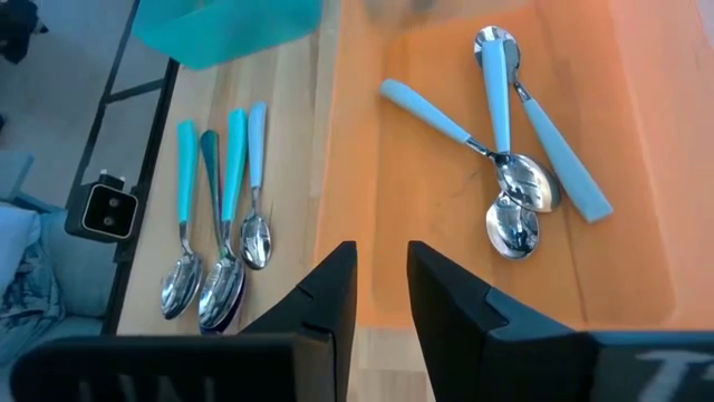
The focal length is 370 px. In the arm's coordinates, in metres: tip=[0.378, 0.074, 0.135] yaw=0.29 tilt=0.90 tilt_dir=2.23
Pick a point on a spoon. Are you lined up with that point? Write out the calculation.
Spoon: at (257, 247)
Spot straight below the gripper: (464, 320)
Error right in the picture: about -0.151 m
Error up in the picture: about 0.063 m
Picture right, in the arm's axes = (cos(yaw), sin(yaw)) = (cos(0.29), sin(0.29)) = (0.958, 0.286)
Picture up, in the arm's axes = (-sin(yaw), cos(yaw)) = (-0.286, 0.958)
Move = error right * picture right + error up * picture up = -0.151 * (0.958, 0.286) + 0.063 * (-0.286, 0.958) = (-0.163, 0.017) m
Goal = tip + move = (0.378, 0.074) + (-0.163, 0.017) = (0.215, 0.091) m
Length of the move = sqrt((-0.163)^2 + 0.017^2) = 0.164 m
Lined up (within 0.02 m)? 0.164 >= 0.02, so no
